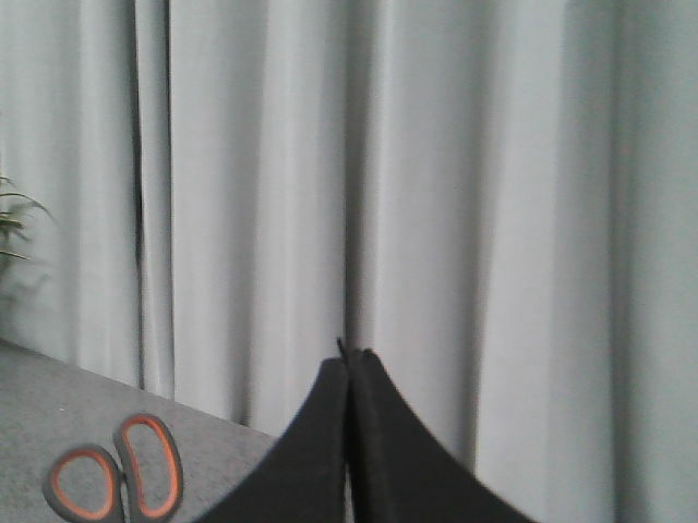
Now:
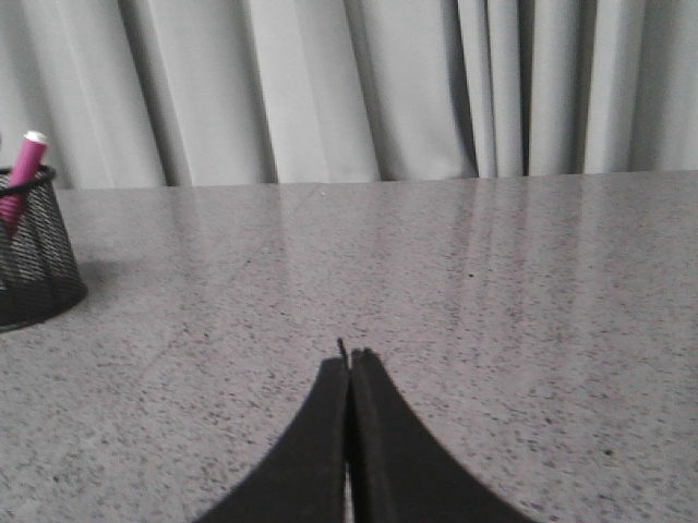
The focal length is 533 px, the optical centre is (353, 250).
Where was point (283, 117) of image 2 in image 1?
[500, 439]
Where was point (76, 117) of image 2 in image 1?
[273, 357]
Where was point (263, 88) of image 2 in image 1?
[483, 399]
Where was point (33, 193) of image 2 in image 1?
out of view
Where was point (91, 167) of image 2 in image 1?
[271, 409]
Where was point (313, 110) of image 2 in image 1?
[544, 449]
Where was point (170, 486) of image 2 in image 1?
out of view
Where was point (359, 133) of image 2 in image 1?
[602, 494]
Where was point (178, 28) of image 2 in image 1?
[401, 314]
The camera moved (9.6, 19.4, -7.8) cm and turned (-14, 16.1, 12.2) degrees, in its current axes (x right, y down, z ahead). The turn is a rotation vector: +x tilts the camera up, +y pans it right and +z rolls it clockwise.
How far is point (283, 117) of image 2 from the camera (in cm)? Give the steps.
Match in image 1: (500, 439)
Lens distortion: small
Corrected for the turn = (500, 439) rotated by (14, -16.1, -12.2) degrees = (364, 280)
Shift in y = 280 - 117 = 163 px
Pixels from centre = 280 - 250 = 30 px
Depth = (focal length * move down - pixels from centre * move ahead) / shift = (533 * 19.4 - 30 * (-7.8)) / 163 = (10340.2 - (-234)) / 163 = 10574.2 / 163 = 64.9 cm
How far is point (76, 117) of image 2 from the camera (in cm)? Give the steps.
Match in image 1: (273, 357)
Lens distortion: small
Corrected for the turn = (273, 357) rotated by (14, -16.1, -12.2) degrees = (126, 261)
Shift in y = 261 - 117 = 144 px
Pixels from centre = 261 - 250 = 11 px
Depth = (focal length * move down - pixels from centre * move ahead) / shift = (533 * 19.4 - 11 * (-7.8)) / 144 = (10340.2 - (-85.8)) / 144 = 10426 / 144 = 72.4 cm
